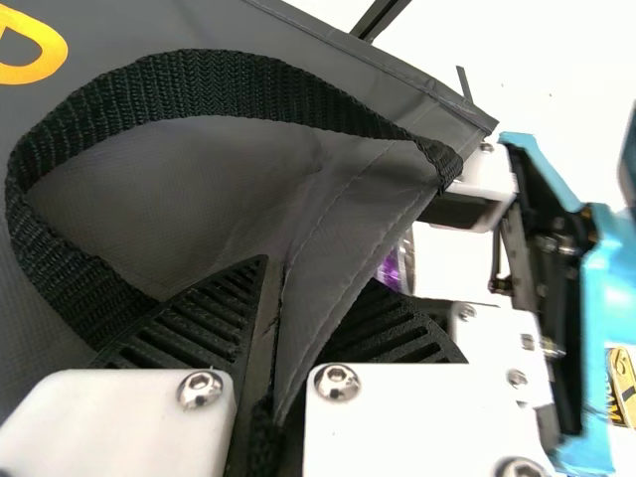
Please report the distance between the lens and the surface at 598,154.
68 centimeters
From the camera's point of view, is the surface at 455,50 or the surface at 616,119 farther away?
the surface at 616,119
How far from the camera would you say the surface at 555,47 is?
55 centimeters
